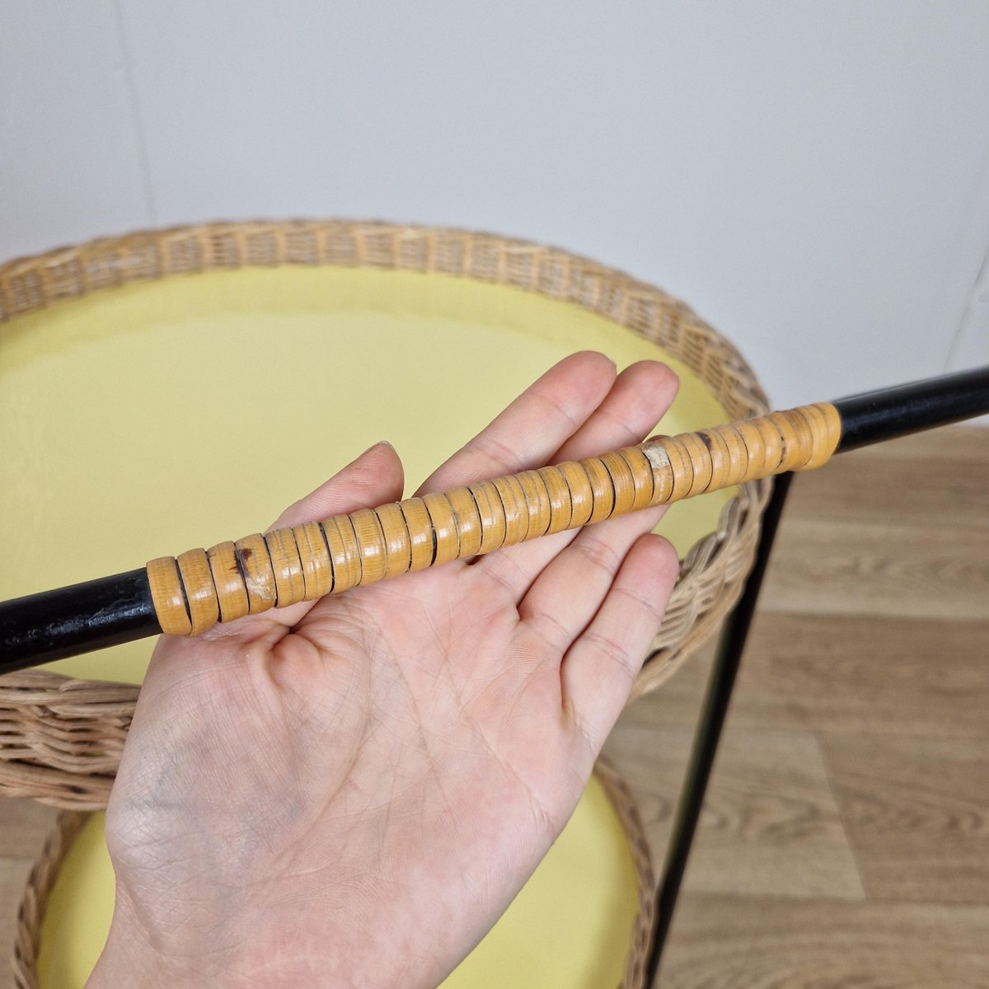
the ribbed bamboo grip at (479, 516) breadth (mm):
18
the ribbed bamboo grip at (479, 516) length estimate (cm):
19.0
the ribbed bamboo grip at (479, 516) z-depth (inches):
14.8
